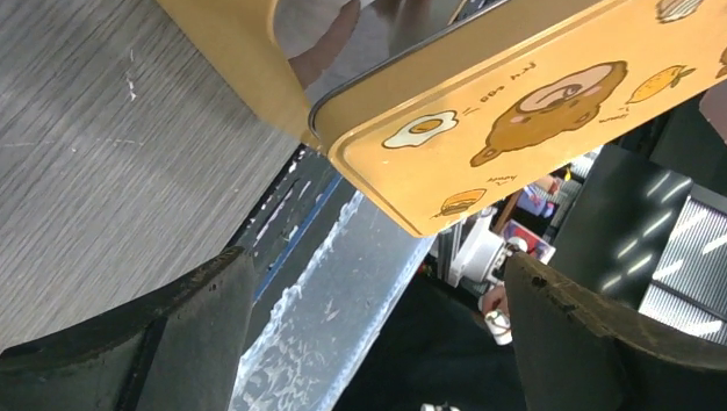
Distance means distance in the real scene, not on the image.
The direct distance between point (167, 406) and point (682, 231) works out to 435 cm.
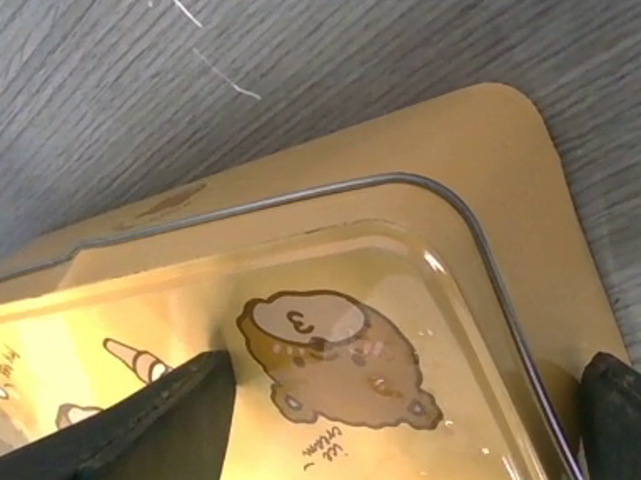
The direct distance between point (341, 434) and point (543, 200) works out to 6 cm.
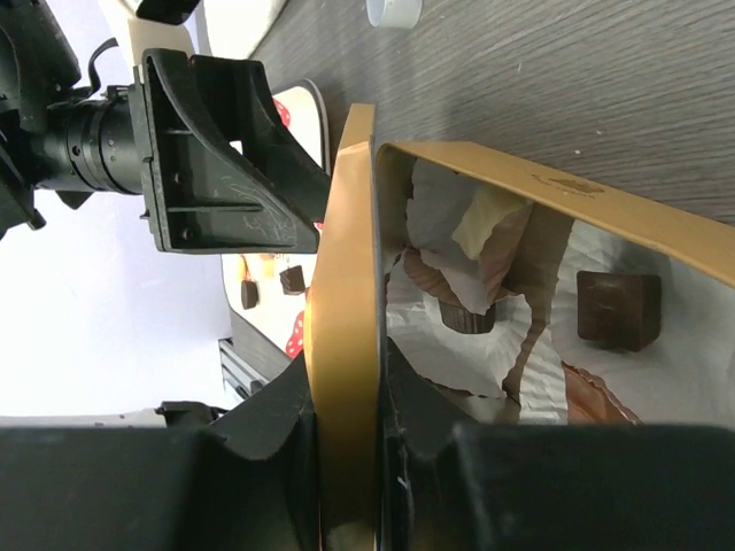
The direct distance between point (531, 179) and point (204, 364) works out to 79 cm.
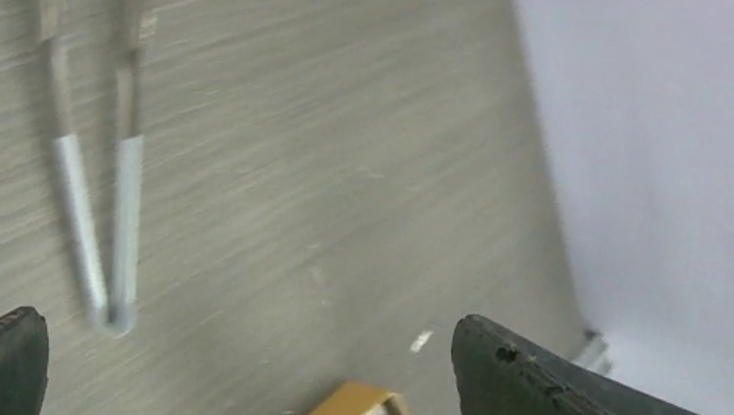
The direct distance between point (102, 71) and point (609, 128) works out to 58 cm.
